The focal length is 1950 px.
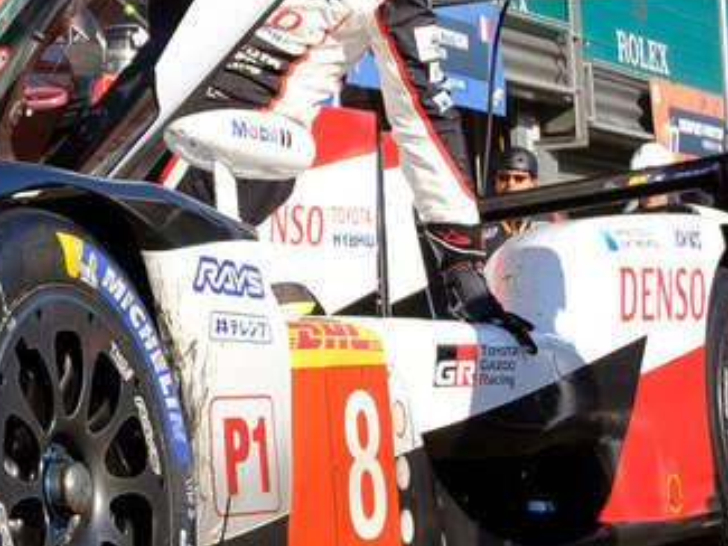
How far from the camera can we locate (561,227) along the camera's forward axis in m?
5.11

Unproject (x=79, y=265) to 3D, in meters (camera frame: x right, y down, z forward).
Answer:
(-0.44, -0.01, 3.02)

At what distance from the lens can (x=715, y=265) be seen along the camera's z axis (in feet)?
18.2

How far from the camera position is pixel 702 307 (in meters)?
5.39

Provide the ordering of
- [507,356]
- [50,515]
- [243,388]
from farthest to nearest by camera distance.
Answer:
[507,356] → [243,388] → [50,515]

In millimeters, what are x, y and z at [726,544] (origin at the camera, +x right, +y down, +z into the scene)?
(979, 736, 5373)

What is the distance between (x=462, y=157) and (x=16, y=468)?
7.72ft

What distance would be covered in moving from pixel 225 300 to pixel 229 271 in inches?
2.7

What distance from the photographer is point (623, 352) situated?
16.4 feet

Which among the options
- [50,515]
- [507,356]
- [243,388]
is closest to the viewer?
[50,515]

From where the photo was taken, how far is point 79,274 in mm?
3016

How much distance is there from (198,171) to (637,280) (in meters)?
1.32

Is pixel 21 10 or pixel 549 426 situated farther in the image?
pixel 549 426

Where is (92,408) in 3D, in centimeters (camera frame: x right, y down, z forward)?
(-42, 21, 302)

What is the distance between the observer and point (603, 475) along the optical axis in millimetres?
4884

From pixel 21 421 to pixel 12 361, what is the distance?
0.33 ft

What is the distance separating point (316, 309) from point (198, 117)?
2.63 feet

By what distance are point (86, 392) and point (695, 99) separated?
64.5 ft

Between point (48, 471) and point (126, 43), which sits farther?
point (126, 43)

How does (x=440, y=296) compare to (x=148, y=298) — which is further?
(x=440, y=296)

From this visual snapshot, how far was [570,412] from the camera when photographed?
475 cm

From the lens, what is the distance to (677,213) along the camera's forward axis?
18.5ft

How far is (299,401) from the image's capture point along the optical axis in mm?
3539
